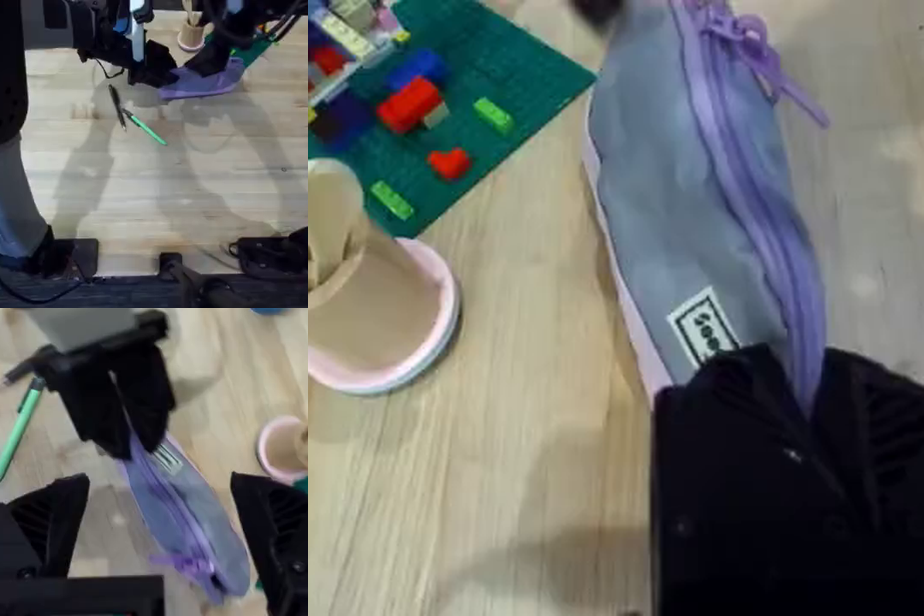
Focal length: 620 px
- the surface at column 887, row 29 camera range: 34.5 cm.
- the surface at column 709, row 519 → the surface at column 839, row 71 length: 30.0 cm.
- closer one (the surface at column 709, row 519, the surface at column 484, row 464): The surface at column 709, row 519.
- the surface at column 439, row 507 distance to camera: 26.8 cm.
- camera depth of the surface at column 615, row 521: 25.3 cm.
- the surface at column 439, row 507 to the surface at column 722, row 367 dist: 16.7 cm.
